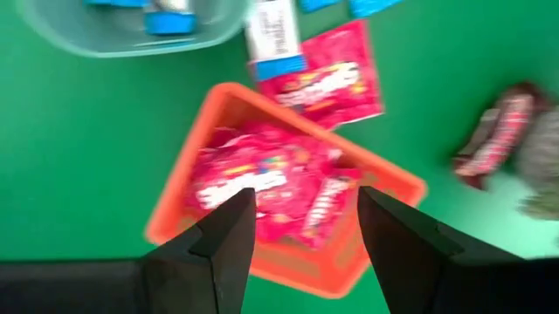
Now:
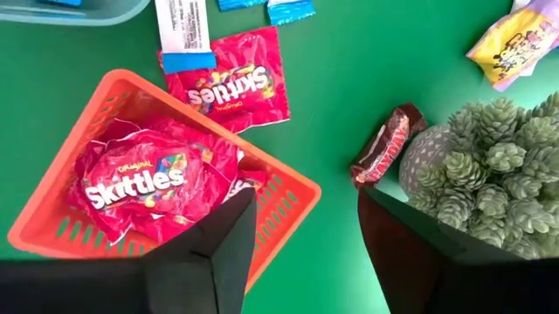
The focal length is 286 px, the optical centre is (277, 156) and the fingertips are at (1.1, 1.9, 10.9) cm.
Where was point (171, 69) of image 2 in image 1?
[264, 76]
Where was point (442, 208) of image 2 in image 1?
out of view
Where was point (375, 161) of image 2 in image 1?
[486, 151]
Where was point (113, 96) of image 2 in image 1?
[219, 107]
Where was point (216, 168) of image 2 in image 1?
[310, 168]
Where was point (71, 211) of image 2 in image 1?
[188, 212]
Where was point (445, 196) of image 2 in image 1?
out of view
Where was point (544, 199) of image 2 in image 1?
out of view
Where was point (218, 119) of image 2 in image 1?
[310, 119]
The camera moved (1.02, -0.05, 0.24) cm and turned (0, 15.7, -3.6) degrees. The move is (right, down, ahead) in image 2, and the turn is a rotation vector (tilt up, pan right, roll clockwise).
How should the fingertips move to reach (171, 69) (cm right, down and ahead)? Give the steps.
In image 1: (264, 76)
Lens distortion: small
With the camera's turn undone = (264, 76) rotated by (0, -15.7, 3.6) degrees = (188, 69)
Parallax in x = 188 - 171 = 17 px
Pixels from centre = 188 - 277 = -89 px
Depth = (focal length · move right - pixels from centre · move ahead) / parallax = (286 · 1.02 - (-89) · 0.24) / 17 = (291.72 - (-21.36)) / 17 = 313.08 / 17 = 18.4 cm
Right of the camera = (x - centre x) · depth / focal length = (171 - 277) · 18.4 / 286 = -6.8 cm
Down from the camera = (y - centre y) · depth / focal length = (69 - 156) · 18.4 / 286 = -5.6 cm
Offset = (right, down, depth) - fingertips = (-6.8, -5.6, 18.4) - (1.1, 1.9, 10.9) = (-7.9, -7.5, 7.5) cm
If I closed now, would that point be between the fingertips? no
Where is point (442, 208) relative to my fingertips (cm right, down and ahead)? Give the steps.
In image 1: out of view, so can't triangulate
Depth ≈ 21.1 cm
Right of the camera = (x - centre x) · depth / focal length = (442 - 277) · 21.1 / 286 = 12.2 cm
Down from the camera = (y - centre y) · depth / focal length = (208 - 156) · 21.1 / 286 = 3.8 cm
Offset = (right, down, depth) - fingertips = (12.2, 3.8, 21.1) - (1.1, 1.9, 10.9) = (11.1, 1.9, 10.2) cm
If I closed now, would that point be between the fingertips? no
